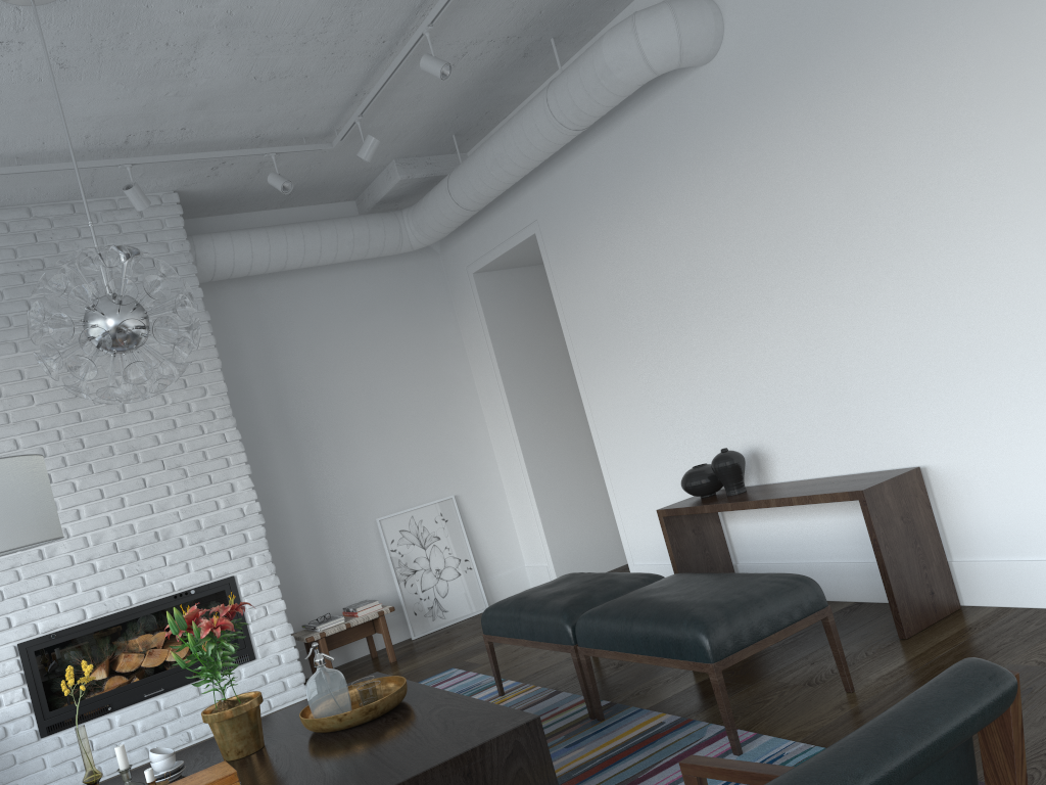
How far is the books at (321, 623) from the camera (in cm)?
584.6
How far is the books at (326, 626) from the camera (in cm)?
584.7
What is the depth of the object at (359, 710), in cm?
319.7
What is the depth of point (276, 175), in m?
5.186
